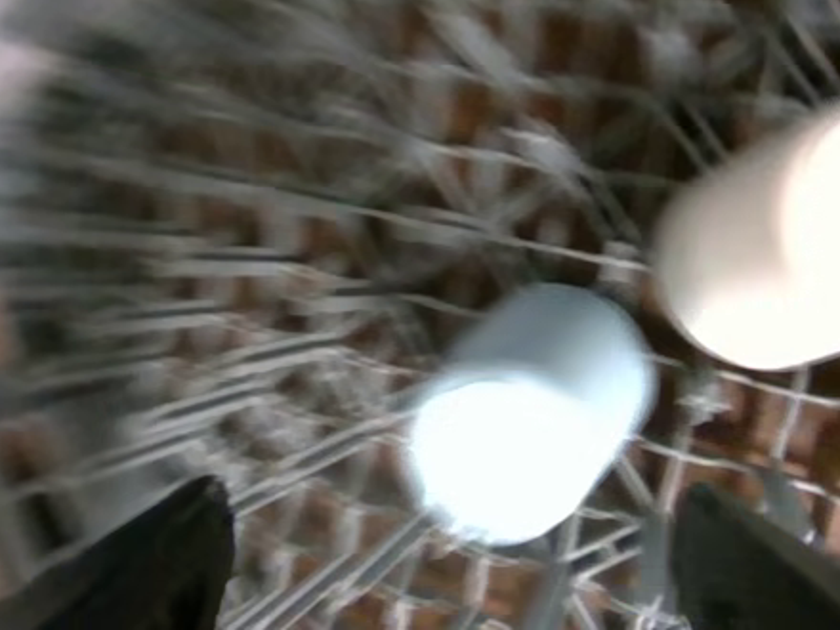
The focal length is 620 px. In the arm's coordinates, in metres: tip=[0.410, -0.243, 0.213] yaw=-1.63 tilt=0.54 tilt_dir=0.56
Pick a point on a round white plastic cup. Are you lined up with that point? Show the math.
Round white plastic cup: at (537, 401)
Going straight down, the gripper lands at: (557, 407)
Offset right in the image ≈ -0.005 m
Offset up in the image ≈ 0.002 m
Image right, in the arm's axes = (cos(yaw), sin(yaw)) = (cos(-1.63), sin(-1.63)) = (-0.059, -0.998)
Image up, in the arm's axes = (-sin(yaw), cos(yaw)) = (0.998, -0.059)
Move = offset right × image right + offset up × image up = -0.005 × (-0.059, -0.998) + 0.002 × (0.998, -0.059) = (0.002, 0.005) m
Goal = tip + move = (0.410, -0.243) + (0.002, 0.005) = (0.412, -0.238) m
Distance to move = √(0.002² + 0.005²) = 0.005 m
Lined up (within 0.02 m)? 0.005 < 0.02, so yes
